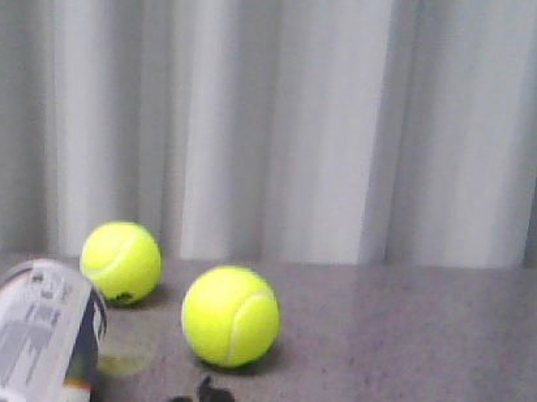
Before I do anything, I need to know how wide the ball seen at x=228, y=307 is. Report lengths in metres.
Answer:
approx. 0.066m
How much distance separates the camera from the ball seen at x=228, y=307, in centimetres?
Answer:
approx. 41.3cm
